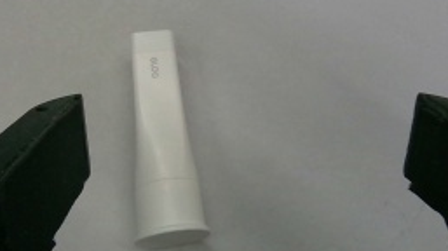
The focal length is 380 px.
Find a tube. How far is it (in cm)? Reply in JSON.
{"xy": [162, 138], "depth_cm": 14.2}
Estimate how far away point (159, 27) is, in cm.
19.5
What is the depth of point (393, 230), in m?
0.149
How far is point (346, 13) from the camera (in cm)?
20.8
